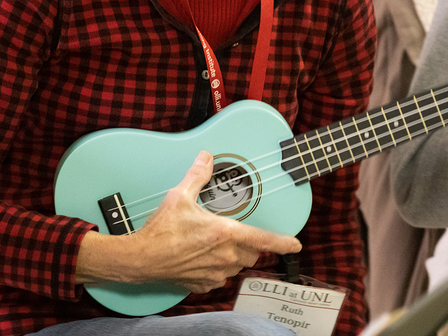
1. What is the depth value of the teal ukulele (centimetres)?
about 88.3cm
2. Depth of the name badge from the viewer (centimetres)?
about 91.6cm
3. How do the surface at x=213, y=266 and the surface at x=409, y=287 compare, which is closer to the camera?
the surface at x=213, y=266
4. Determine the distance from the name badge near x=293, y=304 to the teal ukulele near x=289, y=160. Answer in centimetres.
about 14.1cm
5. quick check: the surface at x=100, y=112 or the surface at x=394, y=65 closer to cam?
the surface at x=100, y=112
